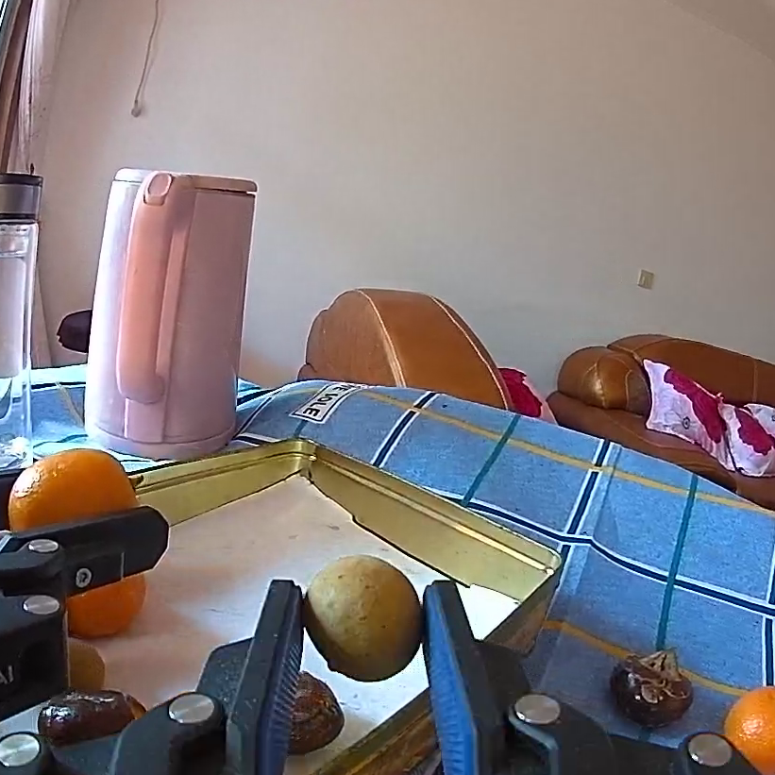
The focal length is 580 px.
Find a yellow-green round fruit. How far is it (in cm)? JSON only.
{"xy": [362, 617], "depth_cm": 11.0}
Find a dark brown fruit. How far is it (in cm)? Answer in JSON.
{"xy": [315, 712], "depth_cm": 19.0}
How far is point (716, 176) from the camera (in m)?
2.432
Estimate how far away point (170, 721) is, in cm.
7.3
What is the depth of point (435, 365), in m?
1.322
